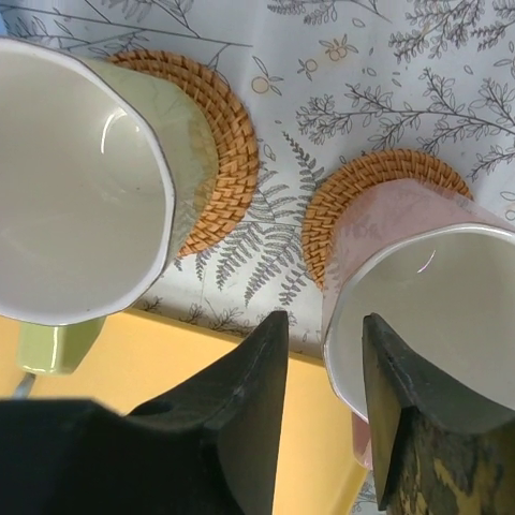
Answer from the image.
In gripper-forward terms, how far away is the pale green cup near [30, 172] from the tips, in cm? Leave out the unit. 5.5
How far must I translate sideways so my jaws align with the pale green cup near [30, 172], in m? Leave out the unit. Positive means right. -0.111
